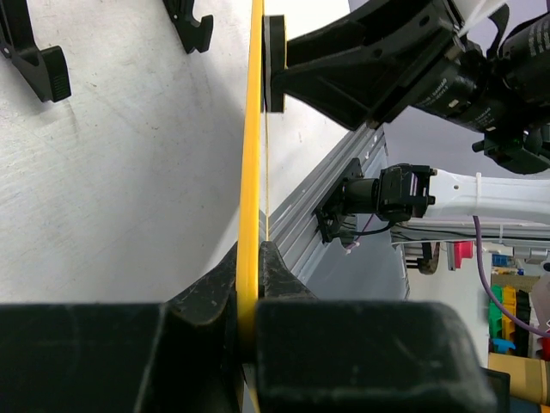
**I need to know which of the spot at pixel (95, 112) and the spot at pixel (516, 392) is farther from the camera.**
the spot at pixel (516, 392)

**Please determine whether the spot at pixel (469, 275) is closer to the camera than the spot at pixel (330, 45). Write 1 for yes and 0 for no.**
0

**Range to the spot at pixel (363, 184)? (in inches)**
22.6 inches

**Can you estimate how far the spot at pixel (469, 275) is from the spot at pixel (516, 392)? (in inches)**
32.5 inches

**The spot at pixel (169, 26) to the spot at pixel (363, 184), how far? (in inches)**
15.3 inches

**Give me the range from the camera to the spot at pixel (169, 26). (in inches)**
11.8 inches

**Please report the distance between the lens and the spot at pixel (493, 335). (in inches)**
96.7 inches

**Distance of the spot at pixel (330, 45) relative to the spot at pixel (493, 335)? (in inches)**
114.6 inches

